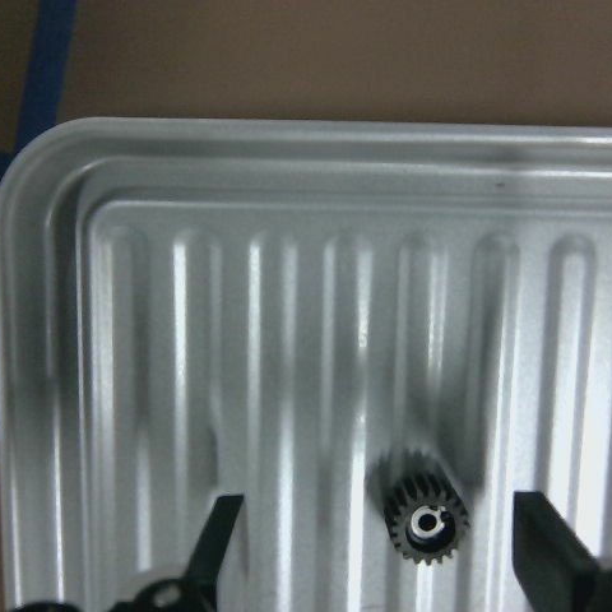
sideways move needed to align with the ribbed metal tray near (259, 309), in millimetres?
Probably 32 mm to the left.
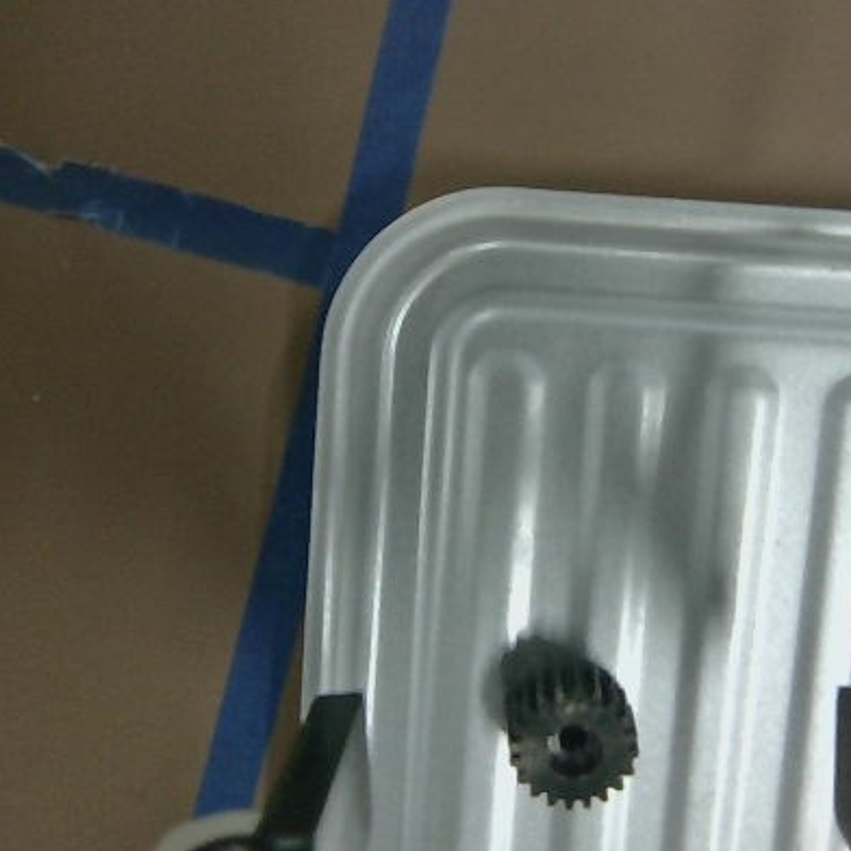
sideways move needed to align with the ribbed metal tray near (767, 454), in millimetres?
Probably 30 mm to the right.
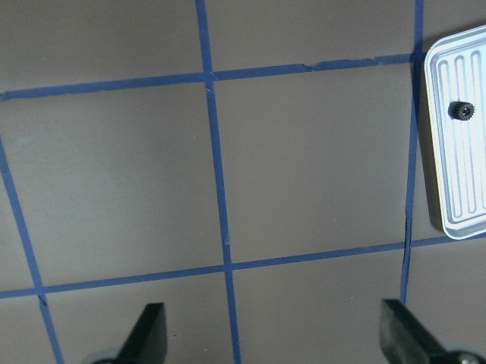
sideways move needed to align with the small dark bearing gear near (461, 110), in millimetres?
Probably 244 mm to the right.
